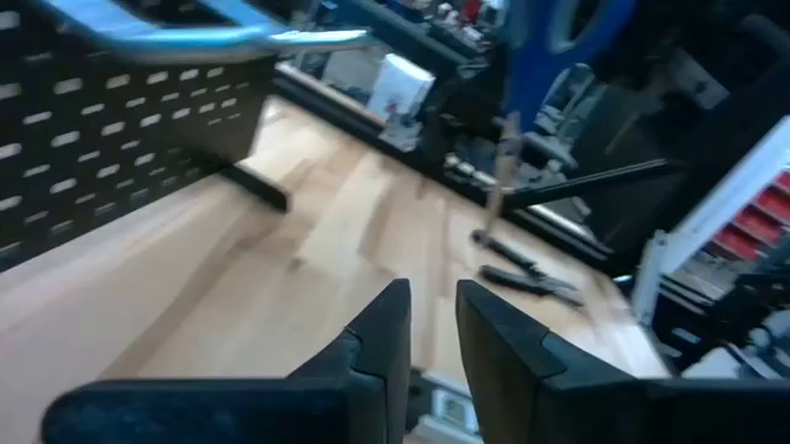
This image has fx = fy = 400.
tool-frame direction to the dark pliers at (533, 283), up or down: Down
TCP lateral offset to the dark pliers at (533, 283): Right 15.2 centimeters
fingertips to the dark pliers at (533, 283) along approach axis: 33.3 centimeters
